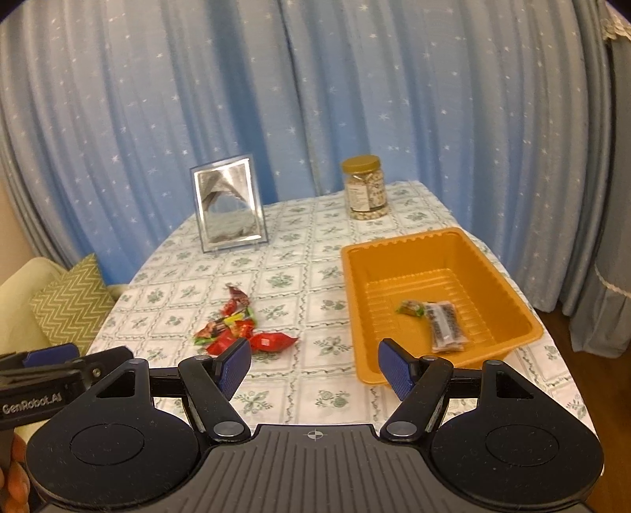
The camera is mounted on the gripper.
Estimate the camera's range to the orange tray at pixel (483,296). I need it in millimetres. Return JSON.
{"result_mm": 368}
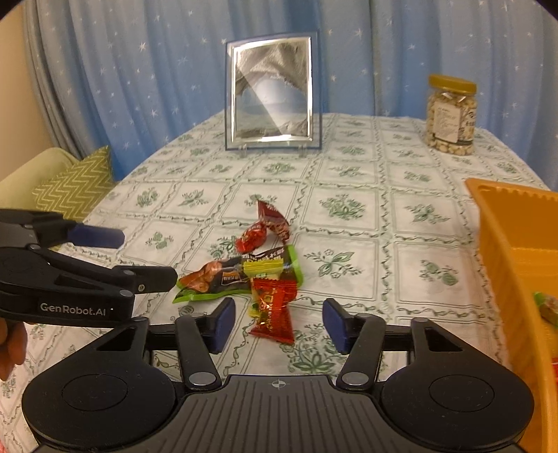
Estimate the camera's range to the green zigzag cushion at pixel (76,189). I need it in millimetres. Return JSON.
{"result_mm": 709}
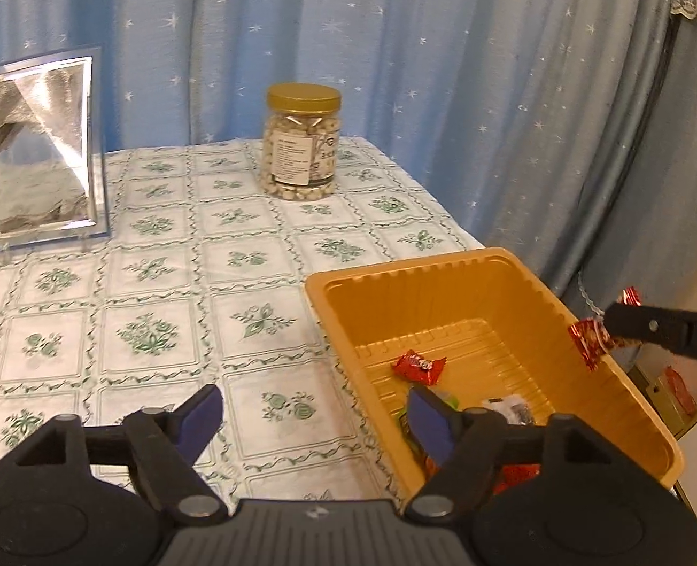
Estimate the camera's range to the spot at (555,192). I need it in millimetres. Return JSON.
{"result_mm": 1100}
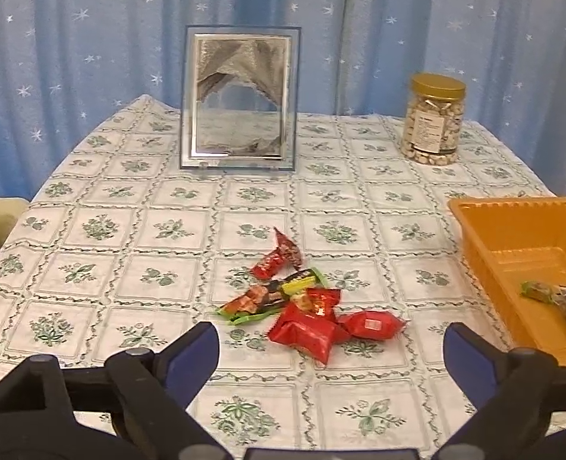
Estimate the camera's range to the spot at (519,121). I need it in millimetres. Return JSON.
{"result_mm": 1005}
